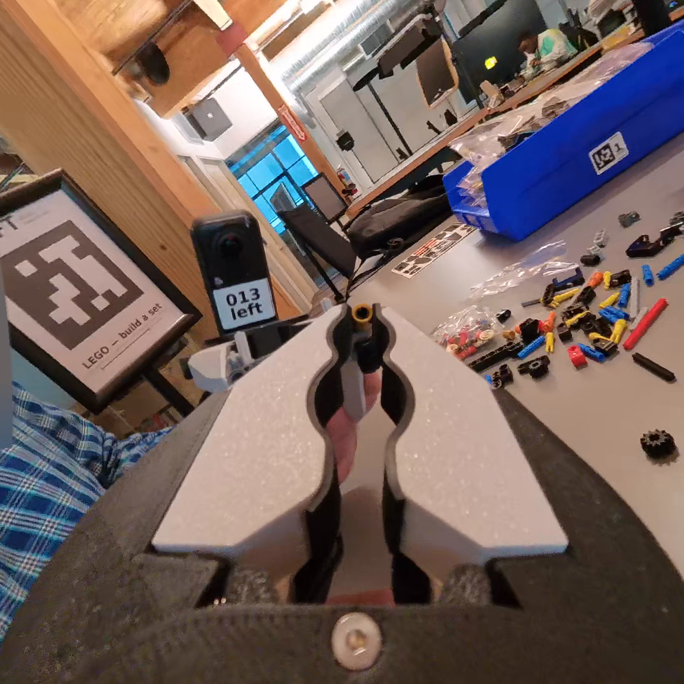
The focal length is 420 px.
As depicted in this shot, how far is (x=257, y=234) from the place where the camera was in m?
0.293

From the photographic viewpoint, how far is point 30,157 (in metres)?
0.772

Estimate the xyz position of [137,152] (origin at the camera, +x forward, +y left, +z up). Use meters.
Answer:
(0.762, 0.352, 0.328)

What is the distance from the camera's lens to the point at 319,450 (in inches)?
3.12

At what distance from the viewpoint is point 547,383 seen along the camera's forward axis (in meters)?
0.278

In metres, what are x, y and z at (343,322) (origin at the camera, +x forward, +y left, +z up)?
(0.121, -0.001, 0.005)

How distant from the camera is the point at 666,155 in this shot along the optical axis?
0.457 metres

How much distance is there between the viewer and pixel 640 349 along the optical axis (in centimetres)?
24.9

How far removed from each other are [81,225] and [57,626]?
2.557ft

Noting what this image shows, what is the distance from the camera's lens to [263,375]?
9.9cm

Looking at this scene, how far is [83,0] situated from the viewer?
3.724 m

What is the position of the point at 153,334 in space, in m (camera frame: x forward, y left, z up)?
(0.733, 0.314, 0.010)

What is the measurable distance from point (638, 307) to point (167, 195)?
756mm

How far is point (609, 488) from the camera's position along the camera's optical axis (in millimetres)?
70
